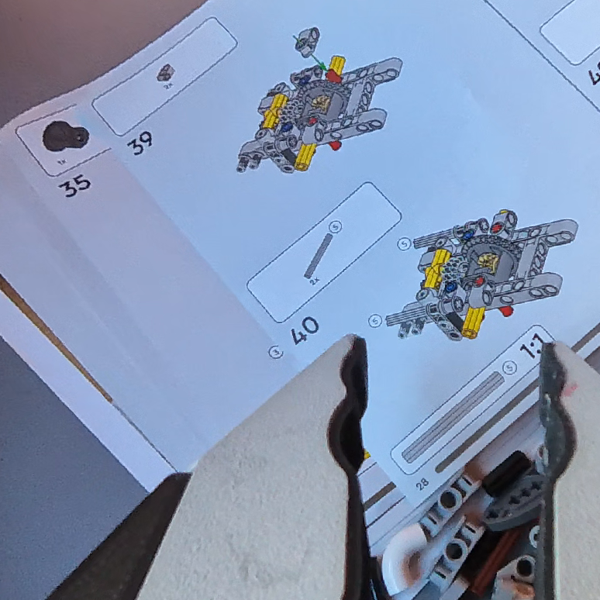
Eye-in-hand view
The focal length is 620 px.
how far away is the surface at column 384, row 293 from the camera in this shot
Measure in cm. Estimated at 20.6 centimeters.
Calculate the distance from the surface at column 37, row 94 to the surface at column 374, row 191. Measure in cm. About 13.2 centimeters.
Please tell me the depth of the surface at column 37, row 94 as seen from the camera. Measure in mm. About 274 millimeters.
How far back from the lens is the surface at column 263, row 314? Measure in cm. 21.8 centimeters or so.
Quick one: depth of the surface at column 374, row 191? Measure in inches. It's roughly 8.7 inches from the lens.
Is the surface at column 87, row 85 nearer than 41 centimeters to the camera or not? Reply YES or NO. YES
